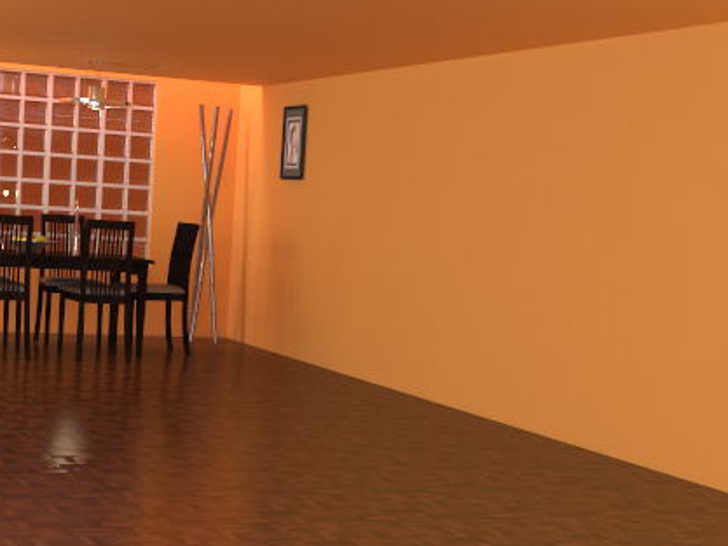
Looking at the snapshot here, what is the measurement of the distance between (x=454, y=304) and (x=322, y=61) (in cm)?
158

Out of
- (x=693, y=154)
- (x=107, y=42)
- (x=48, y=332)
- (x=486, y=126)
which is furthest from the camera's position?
(x=48, y=332)

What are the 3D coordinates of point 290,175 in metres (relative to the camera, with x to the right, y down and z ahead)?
(-0.46, -0.61, 9.74)

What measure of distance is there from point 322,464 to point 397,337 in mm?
2629

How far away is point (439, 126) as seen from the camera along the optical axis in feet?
26.0

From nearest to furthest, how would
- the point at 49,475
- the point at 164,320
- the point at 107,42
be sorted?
the point at 49,475 → the point at 107,42 → the point at 164,320

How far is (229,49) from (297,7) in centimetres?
188

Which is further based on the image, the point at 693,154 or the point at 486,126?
the point at 486,126

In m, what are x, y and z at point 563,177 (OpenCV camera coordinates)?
(0.86, -0.41, 6.82)

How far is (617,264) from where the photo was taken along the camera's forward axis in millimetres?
6397

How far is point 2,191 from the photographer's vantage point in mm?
10096

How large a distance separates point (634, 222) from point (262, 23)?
5.93 ft

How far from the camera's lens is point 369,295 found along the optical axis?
28.3 feet

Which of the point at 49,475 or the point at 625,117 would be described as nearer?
the point at 49,475

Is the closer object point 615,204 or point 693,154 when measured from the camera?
point 693,154

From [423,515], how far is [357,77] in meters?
4.47

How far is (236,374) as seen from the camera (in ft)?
28.0

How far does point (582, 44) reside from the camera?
6726 millimetres

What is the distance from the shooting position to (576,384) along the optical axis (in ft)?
21.7

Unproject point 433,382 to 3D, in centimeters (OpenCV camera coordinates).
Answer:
(35, 56, 785)

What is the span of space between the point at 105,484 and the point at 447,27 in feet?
8.33

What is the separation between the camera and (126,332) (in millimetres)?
8811

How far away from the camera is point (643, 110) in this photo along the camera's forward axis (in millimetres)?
6284
